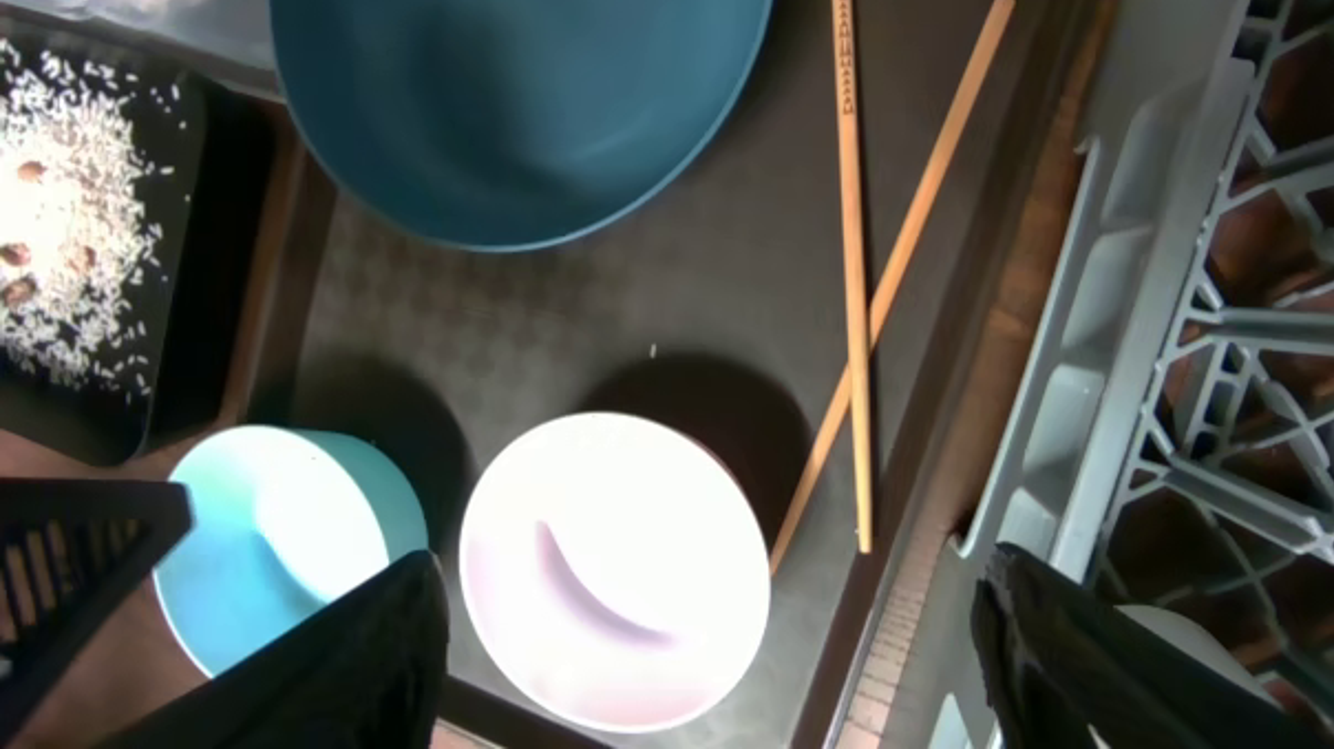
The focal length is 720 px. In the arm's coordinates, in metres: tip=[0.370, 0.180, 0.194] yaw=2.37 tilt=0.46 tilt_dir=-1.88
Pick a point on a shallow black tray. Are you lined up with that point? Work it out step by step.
Shallow black tray: pixel (204, 138)
Going straight down, the gripper lands at: (808, 426)
Error right in the image ≈ -0.253 m
Error up in the image ≈ 0.118 m
Image right, in the arm's axes = (cos(yaw), sin(yaw)) = (cos(2.37), sin(2.37)) = (-0.717, 0.697)
Image up, in the arm's axes = (-sin(yaw), cos(yaw)) = (-0.697, -0.717)
Move = error right × image right + error up × image up = -0.253 × (-0.717, 0.697) + 0.118 × (-0.697, -0.717) = (0.099, -0.261) m
Target = tip + move = (0.370, 0.180) + (0.099, -0.261) = (0.469, -0.081) m
Distance to move = √(0.099² + (-0.261)²) = 0.279 m
Lined up (within 0.02 m)? 0.279 ≥ 0.02, so no
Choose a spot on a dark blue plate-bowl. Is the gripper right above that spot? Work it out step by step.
Dark blue plate-bowl: pixel (513, 82)
Going straight down, the gripper lands at: (808, 426)
Error right in the image ≈ -0.127 m
Error up in the image ≈ 0.144 m
Image right, in the arm's axes = (cos(yaw), sin(yaw)) = (cos(2.37), sin(2.37)) = (-0.717, 0.697)
Image up, in the arm's axes = (-sin(yaw), cos(yaw)) = (-0.697, -0.717)
Move = error right × image right + error up × image up = -0.127 × (-0.717, 0.697) + 0.144 × (-0.697, -0.717) = (-0.009, -0.192) m
Target = tip + move = (0.370, 0.180) + (-0.009, -0.192) = (0.361, -0.012) m
Distance to move = √((-0.009)² + (-0.192)²) = 0.192 m
Lined up (within 0.02 m)? 0.192 ≥ 0.02, so no
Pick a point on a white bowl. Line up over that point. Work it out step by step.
White bowl: pixel (615, 568)
Going straight down, the gripper lands at: (808, 426)
Error right in the image ≈ -0.077 m
Error up in the image ≈ -0.060 m
Image right, in the arm's axes = (cos(yaw), sin(yaw)) = (cos(2.37), sin(2.37)) = (-0.717, 0.697)
Image up, in the arm's axes = (-sin(yaw), cos(yaw)) = (-0.697, -0.717)
Move = error right × image right + error up × image up = -0.077 × (-0.717, 0.697) + (-0.060) × (-0.697, -0.717) = (0.097, -0.011) m
Target = tip + move = (0.370, 0.180) + (0.097, -0.011) = (0.467, 0.169) m
Distance to move = √(0.097² + (-0.011)²) = 0.098 m
Lined up already (within 0.02 m)? 0.098 ≥ 0.02, so no
